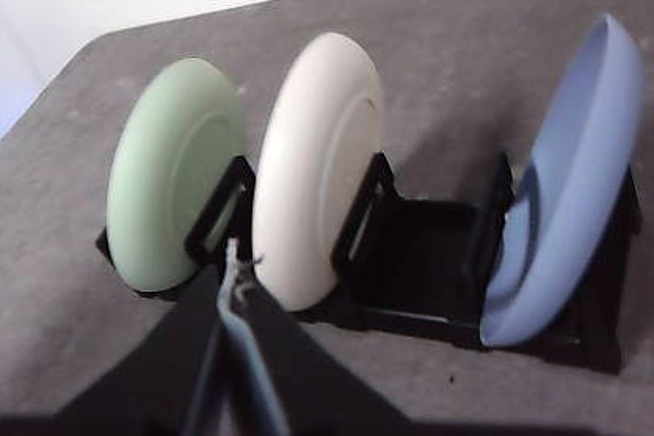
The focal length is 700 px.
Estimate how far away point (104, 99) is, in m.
1.016
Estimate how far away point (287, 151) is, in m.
0.420
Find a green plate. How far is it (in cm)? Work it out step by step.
Position in the image: (182, 134)
Endpoints: (125, 280), (214, 68)
Size in pixels = √((214 - 125)² + (280 - 68)²) = 230 px
True size ≈ 18.2 cm
Distance = focal length × true size / size in pixels = 700 × 18.2 / 230 = 55.4 cm
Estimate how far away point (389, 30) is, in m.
0.794
